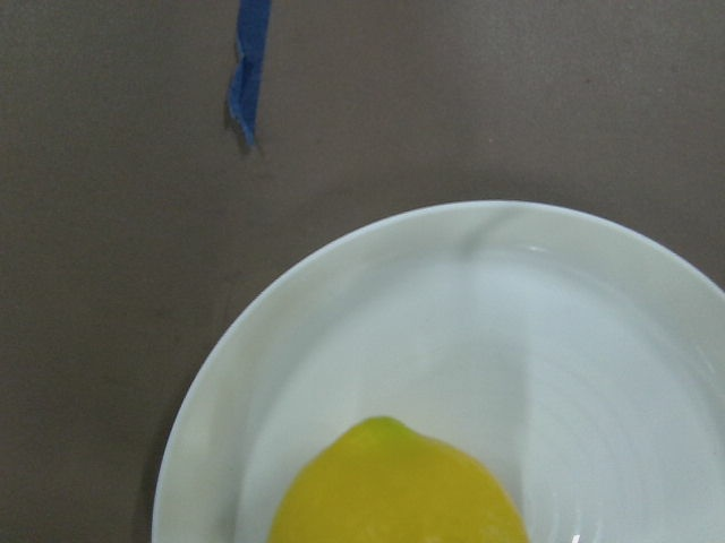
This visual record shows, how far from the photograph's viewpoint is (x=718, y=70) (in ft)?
0.542

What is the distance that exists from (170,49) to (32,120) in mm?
48

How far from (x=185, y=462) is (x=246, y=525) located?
2.7 cm

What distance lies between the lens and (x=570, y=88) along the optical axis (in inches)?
6.48

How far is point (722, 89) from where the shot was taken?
0.165 m

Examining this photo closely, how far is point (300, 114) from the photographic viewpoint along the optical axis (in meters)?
0.163

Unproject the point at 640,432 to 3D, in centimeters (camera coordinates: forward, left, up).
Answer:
(15.4, -8.1, -4.6)

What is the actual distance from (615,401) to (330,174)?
109mm

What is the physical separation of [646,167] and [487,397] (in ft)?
0.285

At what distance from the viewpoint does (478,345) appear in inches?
6.13

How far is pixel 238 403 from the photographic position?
149mm

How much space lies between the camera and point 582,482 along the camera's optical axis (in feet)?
0.505

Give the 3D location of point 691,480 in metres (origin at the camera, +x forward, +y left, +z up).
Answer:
(0.152, -0.095, -0.060)

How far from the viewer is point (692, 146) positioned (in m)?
0.164

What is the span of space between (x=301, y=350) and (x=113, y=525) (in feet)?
0.259

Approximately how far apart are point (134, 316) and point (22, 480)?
0.060 meters

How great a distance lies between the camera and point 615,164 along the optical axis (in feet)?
0.536

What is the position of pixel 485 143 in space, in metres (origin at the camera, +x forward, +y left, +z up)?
(0.164, -0.038, 0.041)
